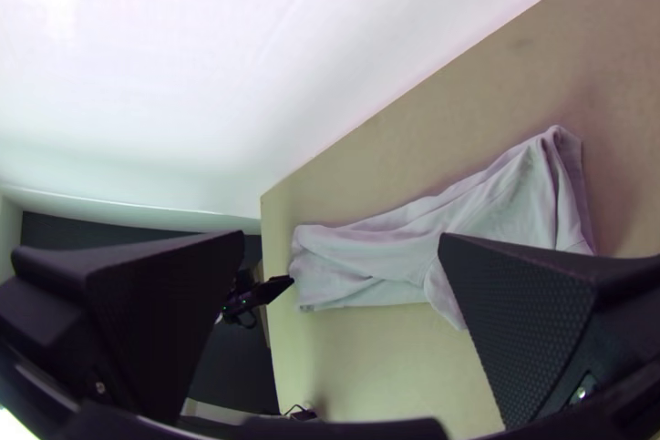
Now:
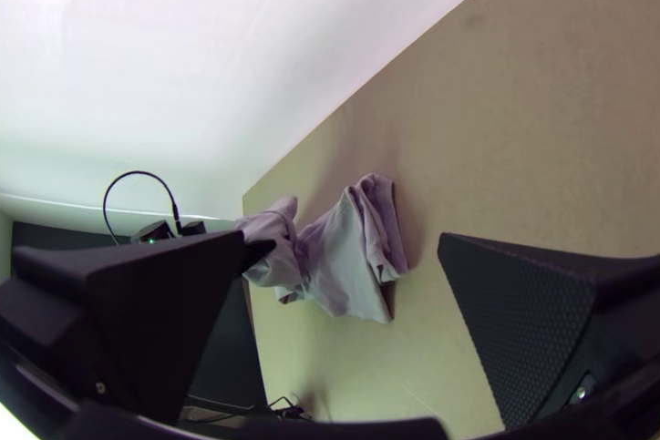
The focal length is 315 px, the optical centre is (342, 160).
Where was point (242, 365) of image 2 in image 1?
[250, 358]
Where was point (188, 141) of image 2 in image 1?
[207, 143]
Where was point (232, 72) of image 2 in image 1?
[258, 77]
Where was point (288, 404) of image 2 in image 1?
[300, 409]
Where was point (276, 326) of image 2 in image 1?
[292, 331]
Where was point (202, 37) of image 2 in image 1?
[228, 41]
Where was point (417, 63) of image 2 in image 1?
[458, 81]
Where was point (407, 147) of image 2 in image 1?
[444, 169]
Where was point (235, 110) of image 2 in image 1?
[259, 115]
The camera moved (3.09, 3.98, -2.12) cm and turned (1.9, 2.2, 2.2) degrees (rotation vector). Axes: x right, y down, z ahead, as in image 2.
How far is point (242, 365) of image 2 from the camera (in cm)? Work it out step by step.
In image 1: (250, 358)
Lens distortion: too large to triangulate
Depth by eye ~ 157.8 cm
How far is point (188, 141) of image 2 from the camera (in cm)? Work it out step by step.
In image 1: (207, 143)
Lens distortion: too large to triangulate
Depth by eye ~ 68.5 cm
